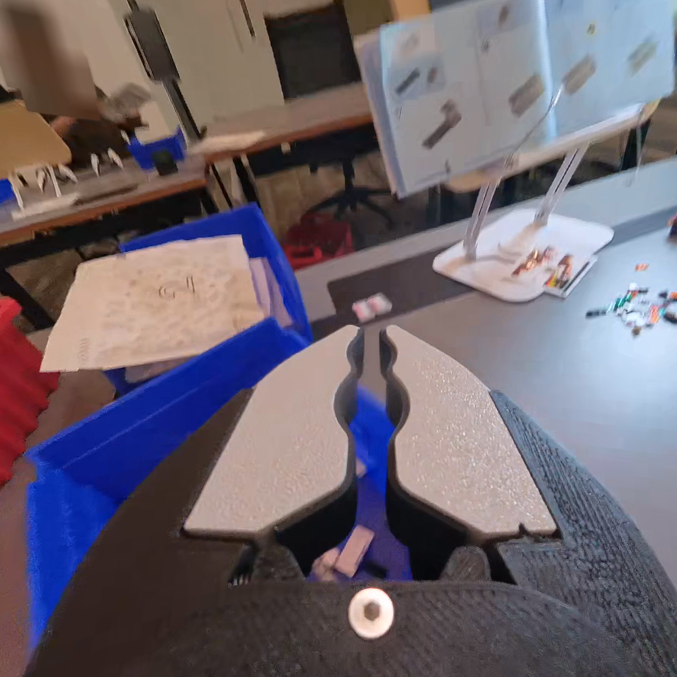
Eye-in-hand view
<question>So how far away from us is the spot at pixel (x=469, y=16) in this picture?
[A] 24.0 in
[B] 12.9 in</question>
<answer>B</answer>
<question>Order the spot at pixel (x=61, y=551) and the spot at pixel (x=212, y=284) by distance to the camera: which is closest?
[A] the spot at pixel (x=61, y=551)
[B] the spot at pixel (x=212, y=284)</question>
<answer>A</answer>
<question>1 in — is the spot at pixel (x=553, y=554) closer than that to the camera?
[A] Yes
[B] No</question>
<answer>B</answer>
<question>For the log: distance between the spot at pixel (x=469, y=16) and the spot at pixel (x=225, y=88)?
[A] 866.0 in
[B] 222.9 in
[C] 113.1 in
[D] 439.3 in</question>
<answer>B</answer>
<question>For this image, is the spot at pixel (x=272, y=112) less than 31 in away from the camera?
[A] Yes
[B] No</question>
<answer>B</answer>
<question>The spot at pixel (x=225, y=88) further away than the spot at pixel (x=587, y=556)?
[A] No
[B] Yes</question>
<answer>B</answer>
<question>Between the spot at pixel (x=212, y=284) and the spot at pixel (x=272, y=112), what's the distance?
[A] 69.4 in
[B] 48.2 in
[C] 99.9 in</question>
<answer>A</answer>
